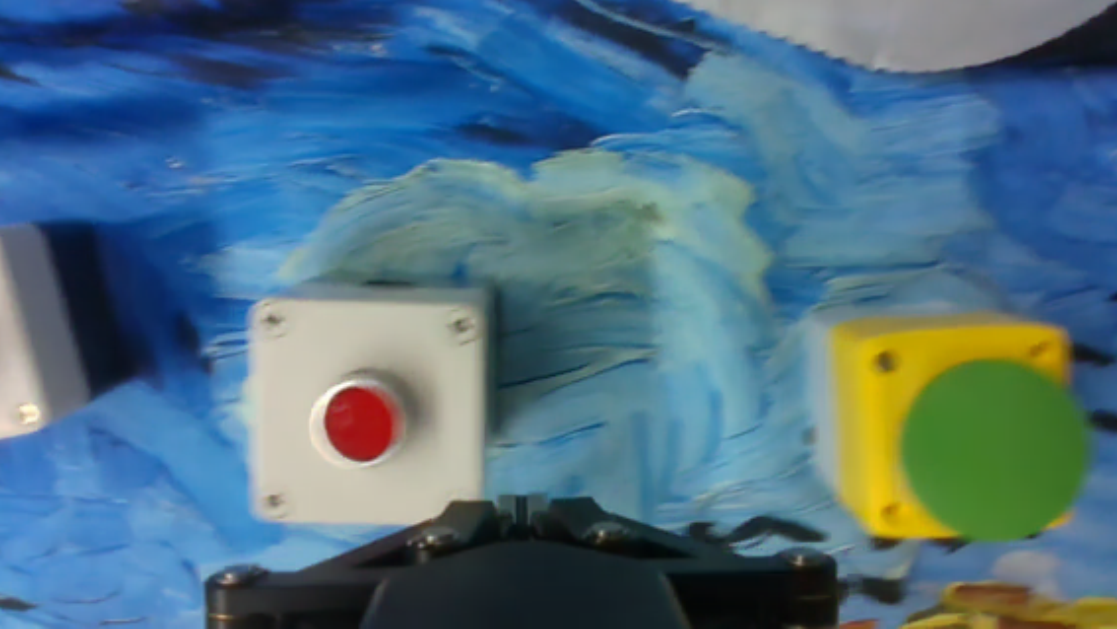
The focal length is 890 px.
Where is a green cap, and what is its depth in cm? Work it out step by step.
Location: (944, 426)
Edges: (901, 449), (1090, 449)
Apparent size = 1090 - 901 = 189 px
Real size ≈ 5.9 cm
Depth = focal length * real size / apparent size = 890 * 5.9 / 189 = 27.8 cm
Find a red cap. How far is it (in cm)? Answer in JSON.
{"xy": [369, 409], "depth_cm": 27.4}
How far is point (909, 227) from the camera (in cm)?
36.1
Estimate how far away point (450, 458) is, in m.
0.287
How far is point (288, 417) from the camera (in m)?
0.286
